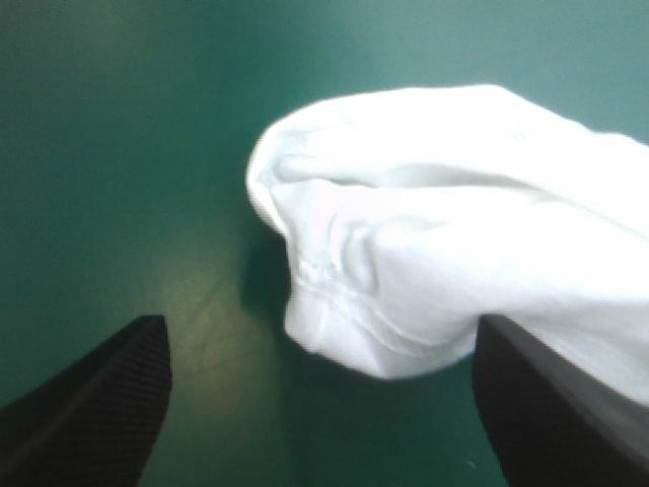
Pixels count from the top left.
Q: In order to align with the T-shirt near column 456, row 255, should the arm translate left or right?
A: right
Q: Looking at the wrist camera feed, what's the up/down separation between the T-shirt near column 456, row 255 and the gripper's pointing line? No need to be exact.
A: up: 0.02 metres
